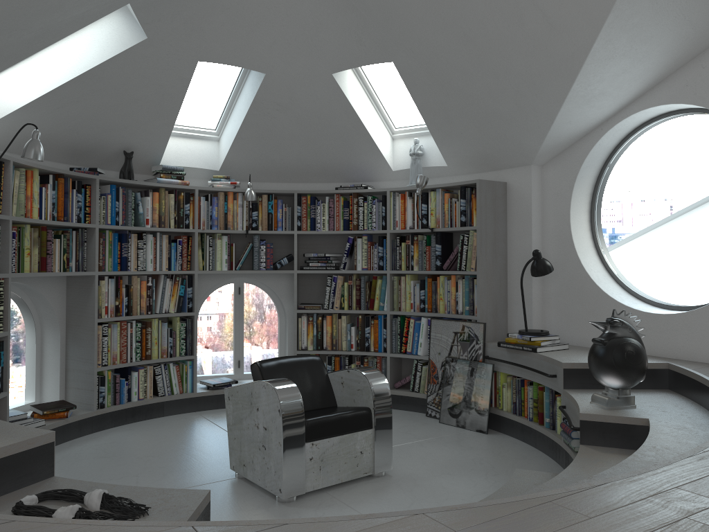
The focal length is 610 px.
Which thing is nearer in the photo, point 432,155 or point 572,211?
point 572,211

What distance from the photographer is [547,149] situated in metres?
4.92

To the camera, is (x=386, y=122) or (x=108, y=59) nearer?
(x=108, y=59)

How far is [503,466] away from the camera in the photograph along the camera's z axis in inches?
160

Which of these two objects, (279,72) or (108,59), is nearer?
(108,59)

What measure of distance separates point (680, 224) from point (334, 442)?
73.0 feet

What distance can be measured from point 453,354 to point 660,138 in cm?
3200

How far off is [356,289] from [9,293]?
294cm

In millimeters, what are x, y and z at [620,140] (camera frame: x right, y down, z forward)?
(2097, -847, 4846)

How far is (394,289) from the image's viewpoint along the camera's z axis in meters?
5.76

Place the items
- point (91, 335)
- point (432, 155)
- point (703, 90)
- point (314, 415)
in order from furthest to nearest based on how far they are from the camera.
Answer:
point (432, 155) > point (91, 335) > point (703, 90) > point (314, 415)

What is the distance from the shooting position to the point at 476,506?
165 cm

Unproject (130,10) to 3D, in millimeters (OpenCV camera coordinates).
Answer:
(-1516, -1602, 4154)

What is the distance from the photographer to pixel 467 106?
15.9 ft

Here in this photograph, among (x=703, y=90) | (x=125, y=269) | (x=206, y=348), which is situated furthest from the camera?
(x=206, y=348)

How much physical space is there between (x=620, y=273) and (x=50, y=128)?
19702 millimetres

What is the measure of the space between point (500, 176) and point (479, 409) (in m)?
2.00

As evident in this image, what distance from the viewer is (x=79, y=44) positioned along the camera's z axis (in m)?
4.21

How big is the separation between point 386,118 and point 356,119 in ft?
1.42

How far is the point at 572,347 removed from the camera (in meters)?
4.79

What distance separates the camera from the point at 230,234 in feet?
19.9

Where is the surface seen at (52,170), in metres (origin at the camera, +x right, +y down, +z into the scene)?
(-2.22, -0.56, 4.51)

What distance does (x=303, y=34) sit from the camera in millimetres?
4790
